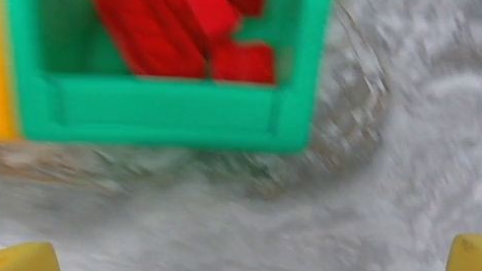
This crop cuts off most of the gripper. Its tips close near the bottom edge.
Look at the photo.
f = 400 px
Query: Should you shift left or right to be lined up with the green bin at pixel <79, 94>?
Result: Hmm, left.
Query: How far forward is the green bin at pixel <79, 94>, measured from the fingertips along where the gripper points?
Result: About 77 millimeters, forward only.
